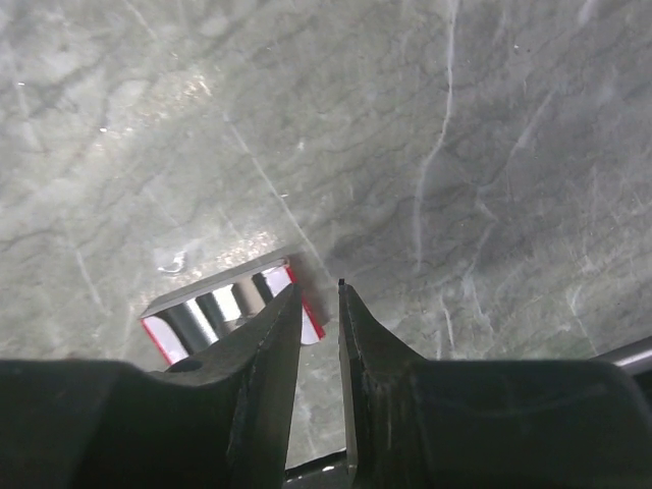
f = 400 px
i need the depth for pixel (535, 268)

16.7 centimetres.

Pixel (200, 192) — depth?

15.6 centimetres.

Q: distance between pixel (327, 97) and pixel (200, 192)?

6.1 centimetres.

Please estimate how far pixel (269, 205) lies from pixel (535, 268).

11.3 centimetres.

